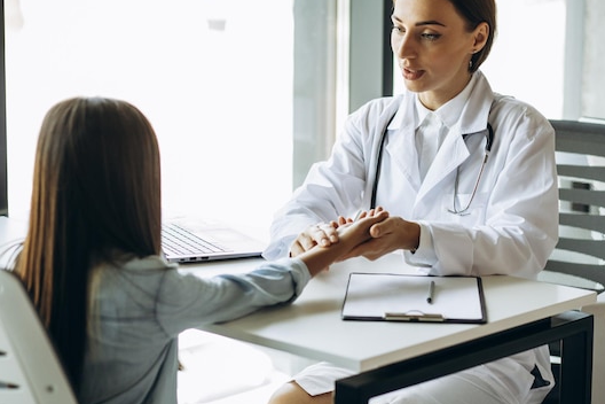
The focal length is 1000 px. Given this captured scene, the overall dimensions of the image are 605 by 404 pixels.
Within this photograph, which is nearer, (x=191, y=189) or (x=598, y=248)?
(x=598, y=248)

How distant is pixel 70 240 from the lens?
1349 millimetres

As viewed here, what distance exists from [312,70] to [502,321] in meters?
2.01

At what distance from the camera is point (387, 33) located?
11.6 feet

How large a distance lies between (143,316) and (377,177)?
98 centimetres

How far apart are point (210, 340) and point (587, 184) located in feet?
4.51

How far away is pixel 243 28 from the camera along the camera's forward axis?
10.6 feet

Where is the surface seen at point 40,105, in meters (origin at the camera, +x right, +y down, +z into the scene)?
(-0.69, -0.25, 2.63)

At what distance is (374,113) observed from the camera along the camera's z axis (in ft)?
7.56

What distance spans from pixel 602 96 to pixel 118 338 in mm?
2246

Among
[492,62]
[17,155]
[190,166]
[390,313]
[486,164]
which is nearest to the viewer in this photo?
[390,313]

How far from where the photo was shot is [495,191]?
2023 mm

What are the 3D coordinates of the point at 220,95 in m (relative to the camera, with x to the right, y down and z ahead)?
(-0.26, -0.34, 3.19)

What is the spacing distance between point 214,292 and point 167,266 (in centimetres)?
10

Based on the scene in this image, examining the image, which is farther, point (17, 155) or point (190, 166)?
point (190, 166)

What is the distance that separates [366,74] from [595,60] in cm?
80

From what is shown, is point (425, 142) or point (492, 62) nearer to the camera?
point (425, 142)

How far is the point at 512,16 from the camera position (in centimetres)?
370

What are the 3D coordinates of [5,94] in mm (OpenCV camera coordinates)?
(-720, -260, 2425)

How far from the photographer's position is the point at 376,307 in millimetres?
1629

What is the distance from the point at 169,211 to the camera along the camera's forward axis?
240cm

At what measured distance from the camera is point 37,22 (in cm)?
259

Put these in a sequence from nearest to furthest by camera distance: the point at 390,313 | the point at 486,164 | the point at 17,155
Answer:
the point at 390,313 → the point at 486,164 → the point at 17,155
